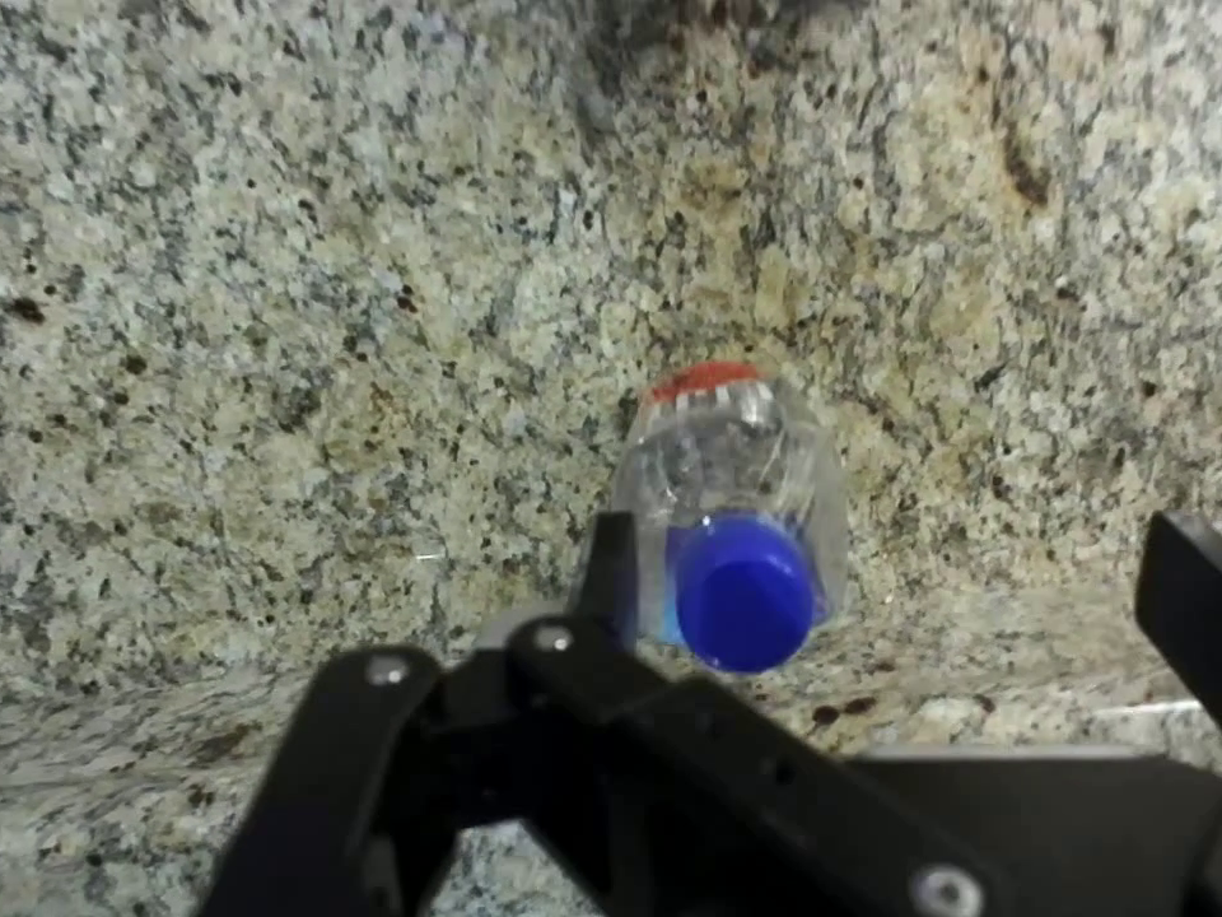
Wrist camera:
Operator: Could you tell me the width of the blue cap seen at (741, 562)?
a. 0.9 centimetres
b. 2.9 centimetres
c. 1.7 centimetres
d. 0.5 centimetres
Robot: b.
